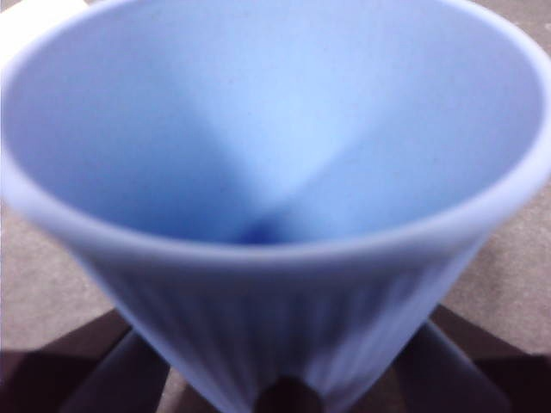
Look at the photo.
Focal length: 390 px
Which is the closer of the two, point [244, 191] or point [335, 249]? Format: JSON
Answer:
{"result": "point [335, 249]"}
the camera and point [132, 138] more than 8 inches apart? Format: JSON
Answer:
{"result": false}
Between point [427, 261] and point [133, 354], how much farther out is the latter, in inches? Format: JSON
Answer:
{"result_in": 1.0}
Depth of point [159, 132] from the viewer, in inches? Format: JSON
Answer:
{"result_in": 3.9}
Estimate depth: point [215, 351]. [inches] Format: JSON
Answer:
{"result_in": 2.5}
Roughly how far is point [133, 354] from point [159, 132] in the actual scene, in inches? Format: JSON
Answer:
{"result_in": 2.1}
